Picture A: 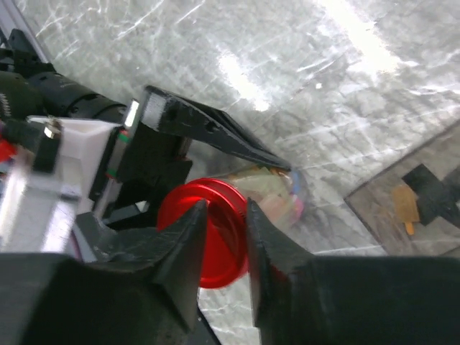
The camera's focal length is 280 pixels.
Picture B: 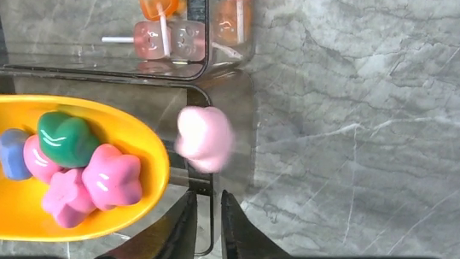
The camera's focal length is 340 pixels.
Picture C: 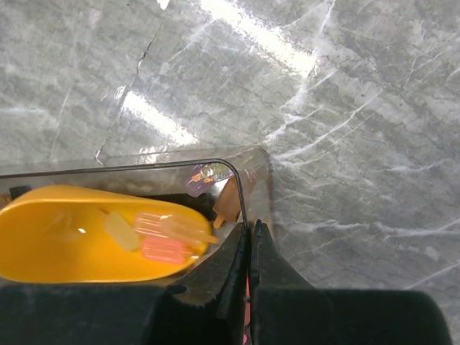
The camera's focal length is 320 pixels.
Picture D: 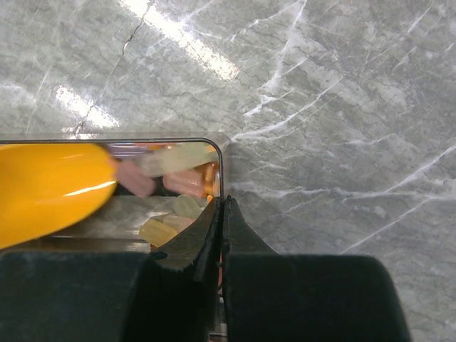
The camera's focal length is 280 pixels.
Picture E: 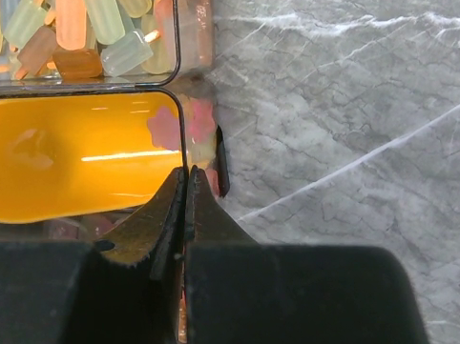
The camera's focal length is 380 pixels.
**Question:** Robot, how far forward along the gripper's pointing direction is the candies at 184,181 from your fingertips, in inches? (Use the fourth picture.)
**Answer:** Roughly 1.2 in ahead of the tips.

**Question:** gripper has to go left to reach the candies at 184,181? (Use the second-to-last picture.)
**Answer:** Yes.

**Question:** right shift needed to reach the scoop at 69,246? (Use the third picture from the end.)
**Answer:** No.

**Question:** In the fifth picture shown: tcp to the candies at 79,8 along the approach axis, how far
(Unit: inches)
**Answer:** Estimated 3.1 in.

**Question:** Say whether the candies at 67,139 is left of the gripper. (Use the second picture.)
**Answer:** Yes.

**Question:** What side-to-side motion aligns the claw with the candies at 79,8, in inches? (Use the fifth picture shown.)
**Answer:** 2.1 in left.

